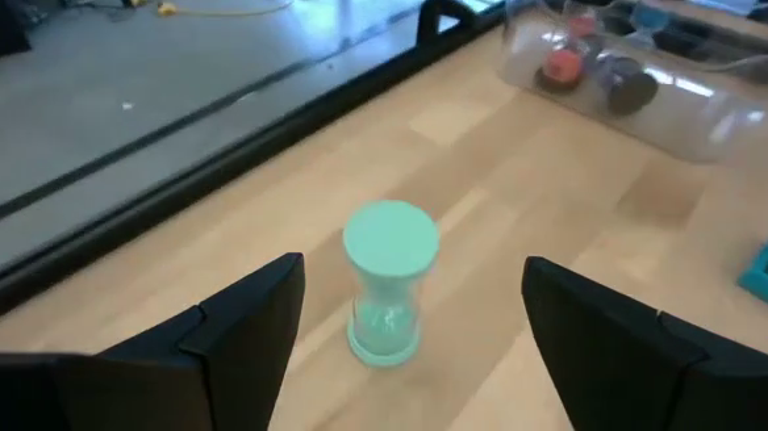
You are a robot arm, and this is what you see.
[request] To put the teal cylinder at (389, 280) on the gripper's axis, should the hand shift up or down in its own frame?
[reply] down
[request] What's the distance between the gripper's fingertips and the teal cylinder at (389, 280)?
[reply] about 7.6 centimeters
